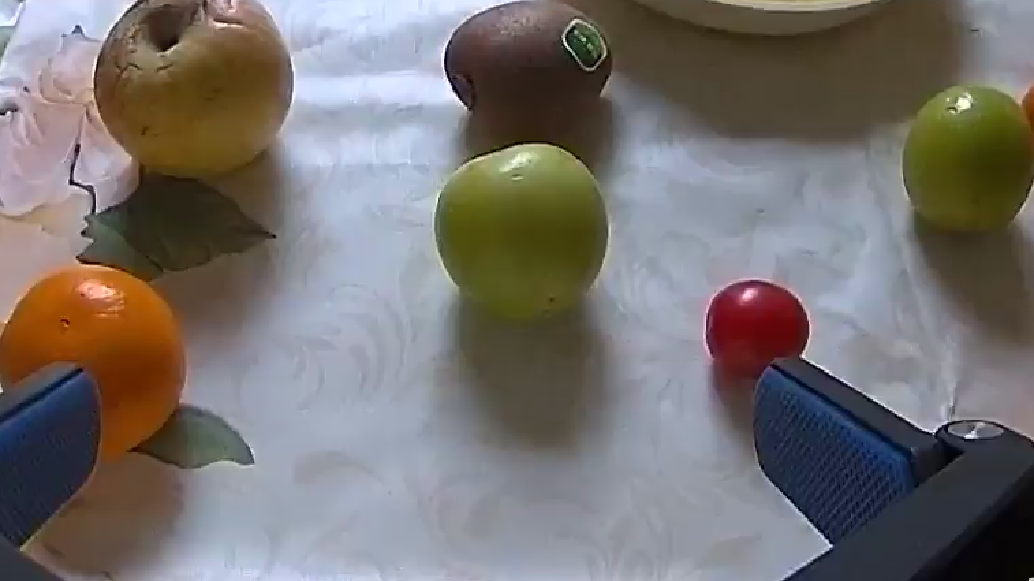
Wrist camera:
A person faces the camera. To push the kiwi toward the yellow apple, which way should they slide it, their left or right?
right
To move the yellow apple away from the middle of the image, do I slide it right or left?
left
